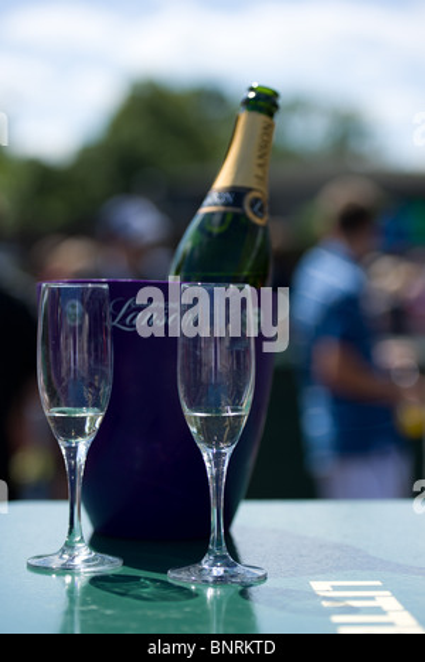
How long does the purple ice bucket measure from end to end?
18.5 cm
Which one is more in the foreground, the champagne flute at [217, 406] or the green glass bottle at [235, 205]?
the champagne flute
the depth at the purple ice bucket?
99.8 cm
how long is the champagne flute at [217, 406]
19.2 cm
